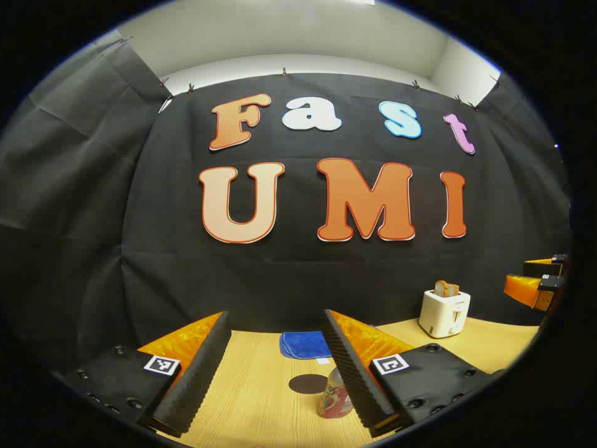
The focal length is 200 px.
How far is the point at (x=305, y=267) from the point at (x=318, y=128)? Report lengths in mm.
My estimate is 606 mm.
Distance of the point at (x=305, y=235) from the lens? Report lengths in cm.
62.7 cm or so.
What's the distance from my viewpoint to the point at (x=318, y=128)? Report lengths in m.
About 0.722 m.
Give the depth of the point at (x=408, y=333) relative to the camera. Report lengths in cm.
53.8 cm or so.
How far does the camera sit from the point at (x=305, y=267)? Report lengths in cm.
Somewhere near 61.7 cm.
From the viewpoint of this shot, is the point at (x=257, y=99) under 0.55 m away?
No.
